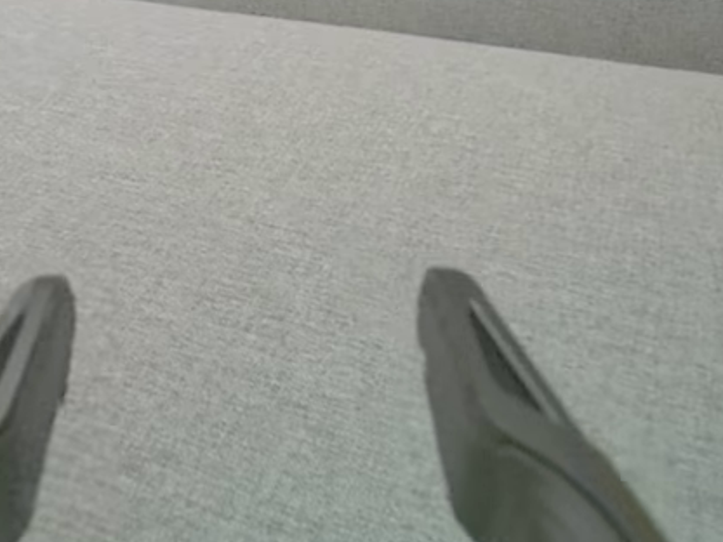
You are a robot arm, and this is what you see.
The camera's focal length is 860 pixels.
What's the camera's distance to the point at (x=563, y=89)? 12 inches.
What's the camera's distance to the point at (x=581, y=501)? 3 inches.
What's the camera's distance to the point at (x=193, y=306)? 8 inches.
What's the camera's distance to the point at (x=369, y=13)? 19 inches.
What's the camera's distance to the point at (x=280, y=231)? 9 inches.
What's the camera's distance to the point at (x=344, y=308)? 8 inches.
